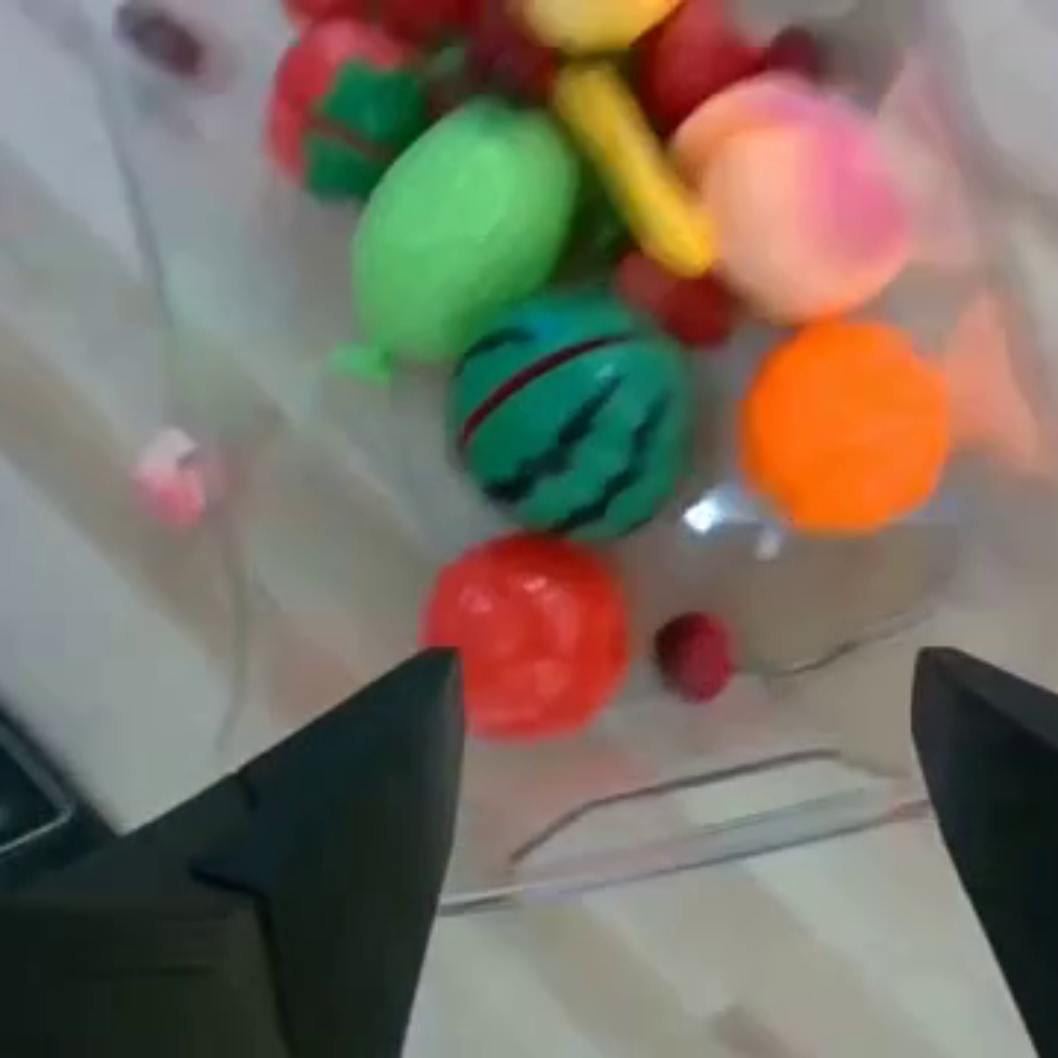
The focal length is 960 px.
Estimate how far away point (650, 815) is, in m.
0.275
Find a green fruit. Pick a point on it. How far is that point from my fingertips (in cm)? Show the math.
Where the fingertips would meet: pixel (718, 686), depth ≈ 10.9 cm
Green fruit: pixel (459, 218), depth ≈ 23.0 cm
Forward = object depth - fingertip depth = 23.0 - 10.9 = 12.1 cm
Right of the fingertips ≈ -5.0 cm
Down from the fingertips ≈ -9.2 cm
Total distance = √(forward² + right² + down²) = √(12.1² + (-5.0)² + (-9.2)²) = 16.0 cm
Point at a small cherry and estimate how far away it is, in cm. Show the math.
Pixel: (695, 653)
Edges: (693, 612), (693, 700)
Size in pixels = 700 - 612 = 88 px
Real size ≈ 2.3 cm
Depth = focal length · real size / size in pixels = 960 · 2.3 / 88 = 25.1 cm
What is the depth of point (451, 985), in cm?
28.9
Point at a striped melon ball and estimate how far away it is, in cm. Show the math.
Pixel: (574, 407)
Edges: (477, 332), (672, 497)
Size in pixels = √((672 - 477)² + (497 - 332)²) = 255 px
Real size ≈ 5.9 cm
Depth = focal length · real size / size in pixels = 960 · 5.9 / 255 = 22.2 cm
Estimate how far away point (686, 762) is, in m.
0.272
